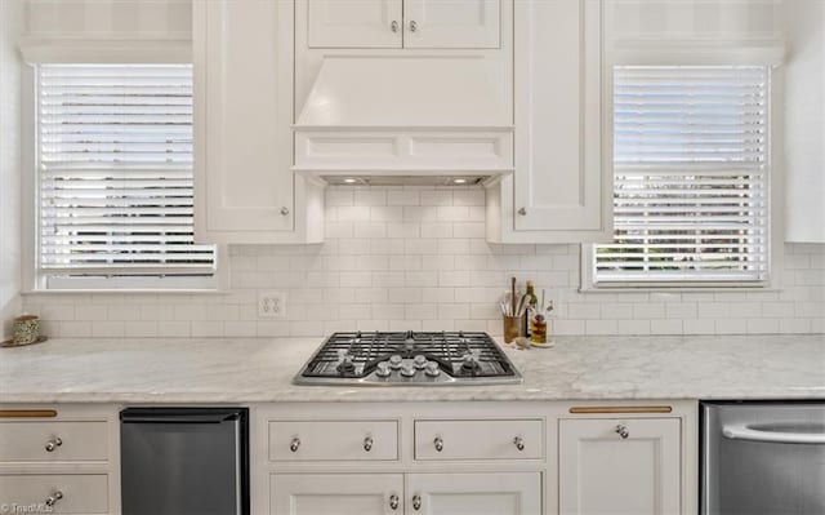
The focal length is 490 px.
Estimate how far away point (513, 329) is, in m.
2.10
